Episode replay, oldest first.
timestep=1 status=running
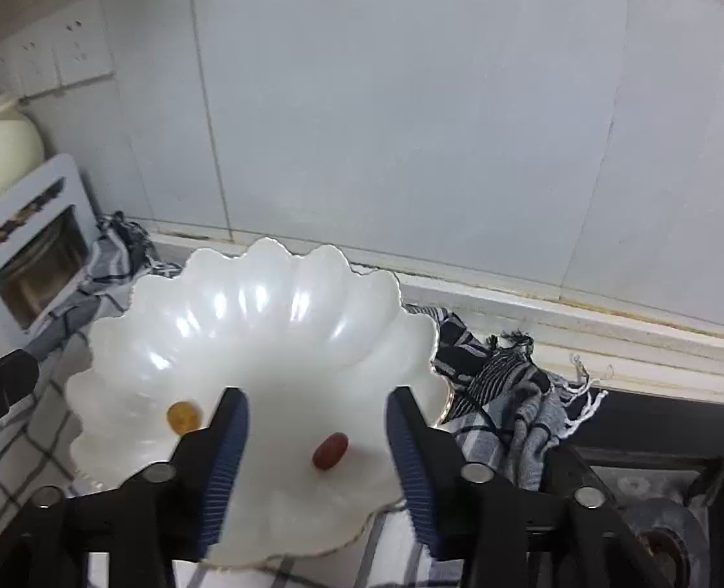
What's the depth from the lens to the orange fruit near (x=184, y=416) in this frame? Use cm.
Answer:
27.5
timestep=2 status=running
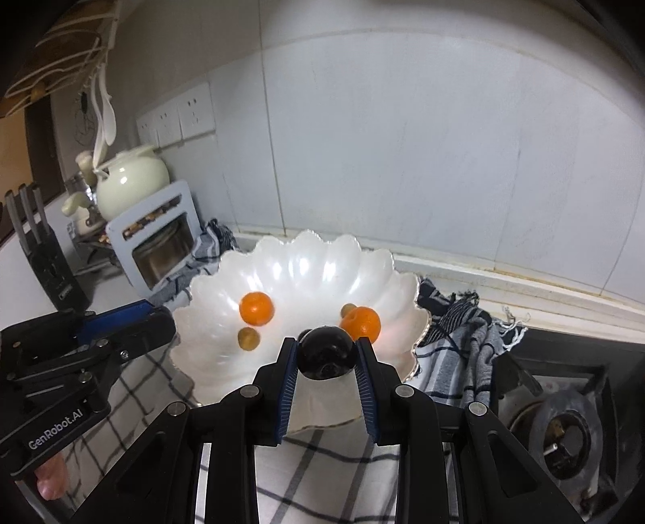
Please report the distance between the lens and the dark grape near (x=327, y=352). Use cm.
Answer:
10.8
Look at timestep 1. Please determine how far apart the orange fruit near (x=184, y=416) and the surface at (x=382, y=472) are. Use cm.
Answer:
15.6
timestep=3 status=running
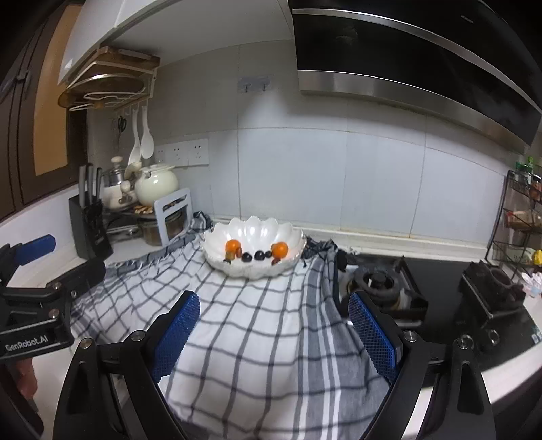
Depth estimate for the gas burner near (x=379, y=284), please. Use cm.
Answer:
40.1
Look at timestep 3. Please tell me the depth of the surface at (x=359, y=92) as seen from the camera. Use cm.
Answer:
39.8
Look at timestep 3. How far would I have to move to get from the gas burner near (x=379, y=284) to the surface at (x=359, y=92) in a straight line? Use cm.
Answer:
45.8
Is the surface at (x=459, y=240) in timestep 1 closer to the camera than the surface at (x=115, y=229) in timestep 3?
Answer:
Yes
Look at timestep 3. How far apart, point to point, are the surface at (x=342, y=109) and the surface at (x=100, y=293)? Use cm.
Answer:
83.9
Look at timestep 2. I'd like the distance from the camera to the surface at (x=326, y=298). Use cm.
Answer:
34.3
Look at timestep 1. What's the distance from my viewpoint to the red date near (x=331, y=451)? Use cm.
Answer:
26.9
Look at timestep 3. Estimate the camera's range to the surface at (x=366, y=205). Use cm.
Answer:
60.7
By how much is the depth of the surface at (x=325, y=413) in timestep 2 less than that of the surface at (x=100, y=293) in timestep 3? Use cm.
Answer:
19.3
